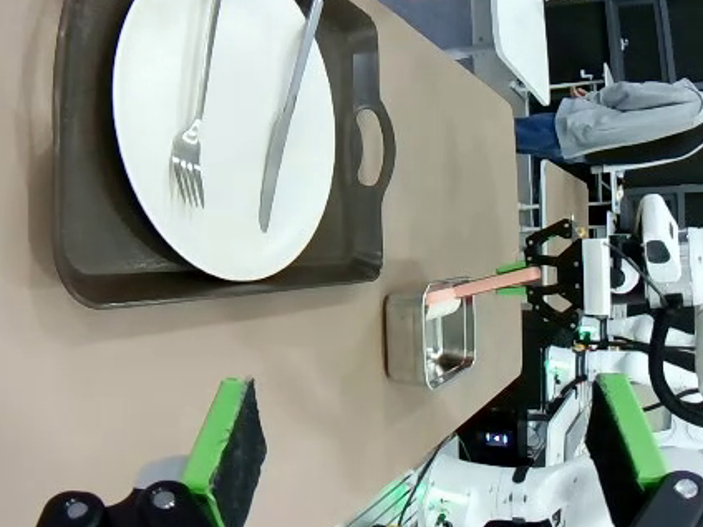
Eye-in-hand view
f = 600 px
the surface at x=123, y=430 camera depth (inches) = 14.7
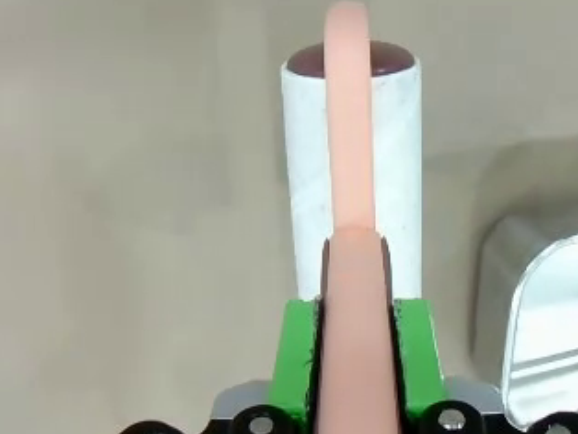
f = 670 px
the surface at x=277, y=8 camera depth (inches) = 10.8
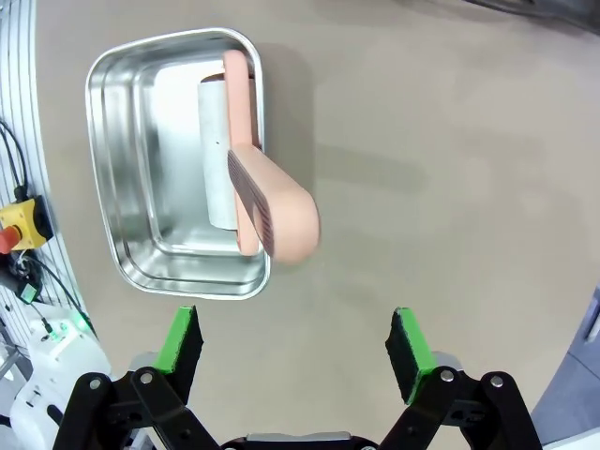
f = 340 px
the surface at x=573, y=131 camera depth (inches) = 8.6
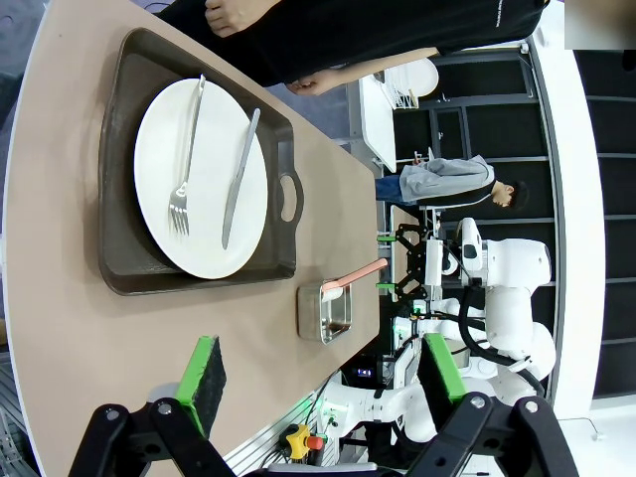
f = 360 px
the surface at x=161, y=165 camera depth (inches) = 14.6
